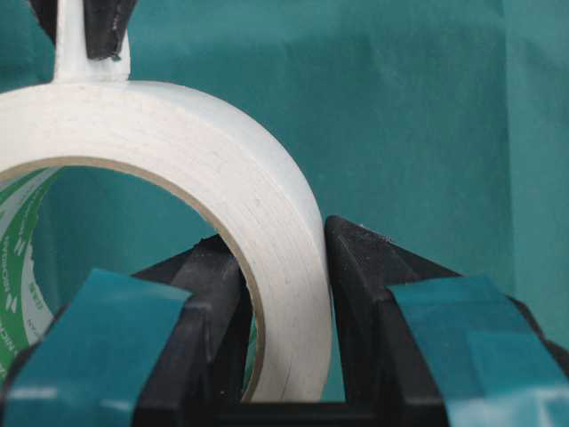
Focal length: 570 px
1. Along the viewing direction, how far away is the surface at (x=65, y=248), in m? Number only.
0.313
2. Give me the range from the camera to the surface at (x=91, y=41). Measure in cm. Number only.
12.0
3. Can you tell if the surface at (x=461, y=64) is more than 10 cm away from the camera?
yes
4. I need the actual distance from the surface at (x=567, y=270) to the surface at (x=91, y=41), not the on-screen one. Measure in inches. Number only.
10.7
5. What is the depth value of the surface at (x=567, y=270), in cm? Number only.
29.9
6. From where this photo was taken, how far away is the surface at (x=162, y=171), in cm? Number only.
11.2
